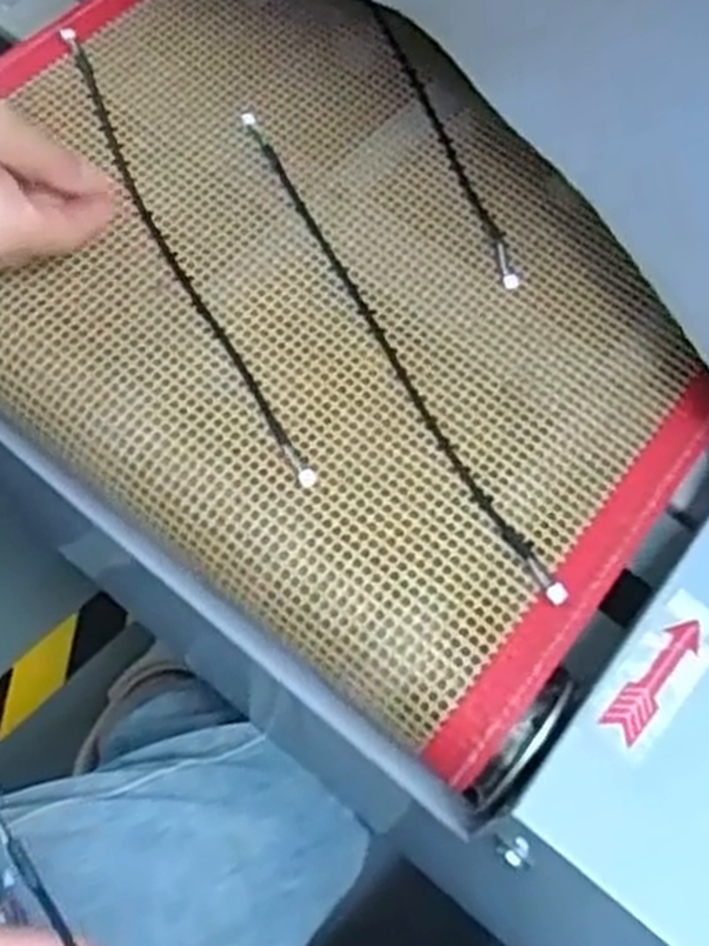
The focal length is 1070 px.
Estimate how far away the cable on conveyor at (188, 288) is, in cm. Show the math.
Edge pixels: (61, 40), (307, 490)
True size ≈ 24.1 cm
Size in pixels = √((307 - 61)² + (490 - 40)²) = 513 px
Distance = focal length × true size / size in pixels = 1070 × 24.1 / 513 = 50.3 cm
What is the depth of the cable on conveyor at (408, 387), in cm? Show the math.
Edge pixels: (241, 122), (557, 605)
True size ≈ 26.1 cm
Size in pixels = √((557 - 241)² + (605 - 122)²) = 577 px
Distance = focal length × true size / size in pixels = 1070 × 26.1 / 577 = 48.4 cm
